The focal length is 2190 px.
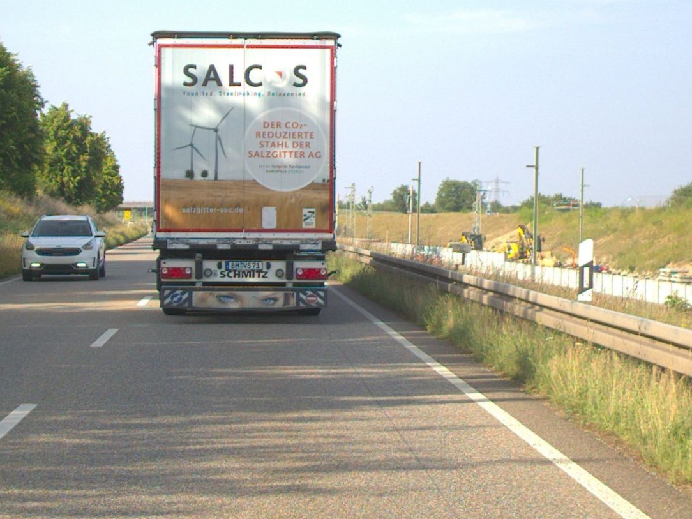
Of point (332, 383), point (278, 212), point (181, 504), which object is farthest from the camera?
point (278, 212)

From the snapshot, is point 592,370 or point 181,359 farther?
point 181,359

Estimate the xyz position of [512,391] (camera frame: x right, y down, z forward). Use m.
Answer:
(1.46, 1.15, 19.26)

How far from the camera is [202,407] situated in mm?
17500

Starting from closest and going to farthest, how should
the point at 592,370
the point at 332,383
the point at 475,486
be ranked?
the point at 475,486
the point at 592,370
the point at 332,383

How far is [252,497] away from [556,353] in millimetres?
7656

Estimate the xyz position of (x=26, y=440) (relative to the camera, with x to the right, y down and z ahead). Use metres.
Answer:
(-2.17, 1.22, 14.78)

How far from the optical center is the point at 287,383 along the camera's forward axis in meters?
20.0

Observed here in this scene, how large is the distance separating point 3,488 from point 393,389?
301 inches

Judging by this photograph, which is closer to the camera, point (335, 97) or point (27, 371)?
point (27, 371)

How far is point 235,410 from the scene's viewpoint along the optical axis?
17.3 m

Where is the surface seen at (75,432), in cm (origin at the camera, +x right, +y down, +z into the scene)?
(-191, 121, 1537)

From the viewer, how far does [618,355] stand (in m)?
18.5

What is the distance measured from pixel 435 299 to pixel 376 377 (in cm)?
1154

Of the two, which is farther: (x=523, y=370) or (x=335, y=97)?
(x=335, y=97)

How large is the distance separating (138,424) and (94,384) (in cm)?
362

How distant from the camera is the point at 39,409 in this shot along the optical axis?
55.9 feet

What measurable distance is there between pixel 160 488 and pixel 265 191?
1728 centimetres

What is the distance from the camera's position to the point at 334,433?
15.5 metres

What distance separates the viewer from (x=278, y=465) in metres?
13.6

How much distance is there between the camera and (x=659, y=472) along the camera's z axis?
13356 millimetres

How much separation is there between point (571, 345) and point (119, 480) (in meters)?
7.74

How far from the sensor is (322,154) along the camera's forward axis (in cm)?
2960
